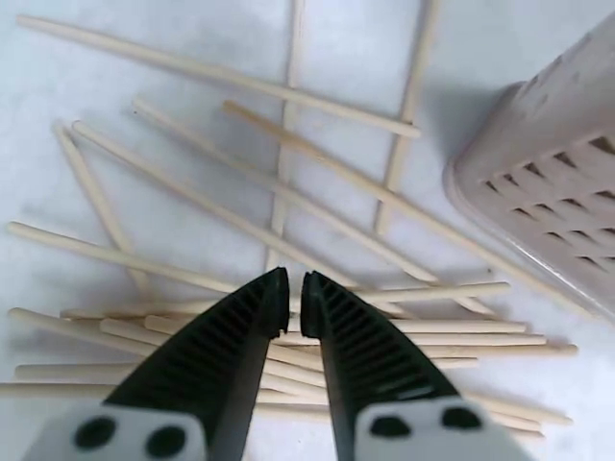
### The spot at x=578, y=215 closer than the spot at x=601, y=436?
yes

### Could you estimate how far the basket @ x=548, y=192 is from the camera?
0.145 metres

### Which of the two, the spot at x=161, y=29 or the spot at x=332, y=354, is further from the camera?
the spot at x=161, y=29

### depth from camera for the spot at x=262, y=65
0.205 metres

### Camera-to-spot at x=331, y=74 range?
0.207 metres

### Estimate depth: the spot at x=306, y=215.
0.200 metres

